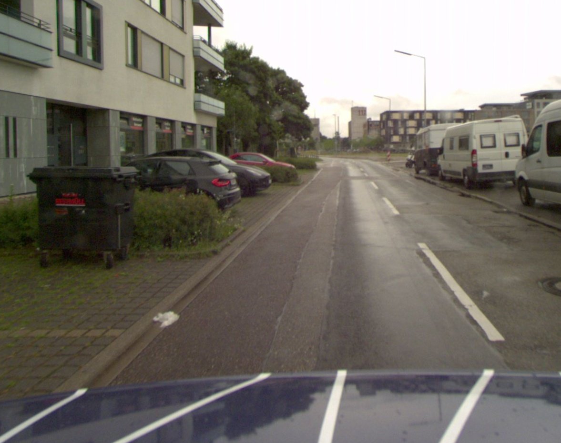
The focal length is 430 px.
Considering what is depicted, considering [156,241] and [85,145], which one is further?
[85,145]

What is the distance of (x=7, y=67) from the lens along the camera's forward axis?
44.5ft

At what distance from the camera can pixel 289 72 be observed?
63.0 m

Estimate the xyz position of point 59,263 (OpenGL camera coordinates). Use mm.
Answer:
(-3037, -535, -6780)

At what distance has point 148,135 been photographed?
2280cm

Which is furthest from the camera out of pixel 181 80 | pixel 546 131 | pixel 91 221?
pixel 181 80

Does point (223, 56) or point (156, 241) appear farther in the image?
point (223, 56)

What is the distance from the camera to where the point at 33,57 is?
45.4ft

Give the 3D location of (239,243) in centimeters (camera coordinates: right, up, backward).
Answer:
(-70, -38, -836)

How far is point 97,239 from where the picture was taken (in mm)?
6183

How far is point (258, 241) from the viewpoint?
8609mm

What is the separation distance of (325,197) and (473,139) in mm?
5481

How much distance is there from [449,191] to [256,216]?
8.31 m

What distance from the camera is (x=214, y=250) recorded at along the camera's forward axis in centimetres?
745

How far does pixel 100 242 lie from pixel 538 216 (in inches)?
358

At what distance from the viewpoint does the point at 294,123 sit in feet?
200

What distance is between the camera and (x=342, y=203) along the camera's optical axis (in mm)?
12873

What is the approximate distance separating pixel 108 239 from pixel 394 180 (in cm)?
1627

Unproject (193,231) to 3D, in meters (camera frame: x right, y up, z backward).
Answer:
(-1.31, -0.13, -7.22)

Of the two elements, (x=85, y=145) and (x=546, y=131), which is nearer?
(x=546, y=131)

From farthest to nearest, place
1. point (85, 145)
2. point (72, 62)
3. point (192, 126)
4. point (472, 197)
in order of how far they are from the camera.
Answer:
point (192, 126) > point (85, 145) > point (72, 62) > point (472, 197)

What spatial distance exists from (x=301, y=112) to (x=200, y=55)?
3351 cm

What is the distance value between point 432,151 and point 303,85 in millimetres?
45731
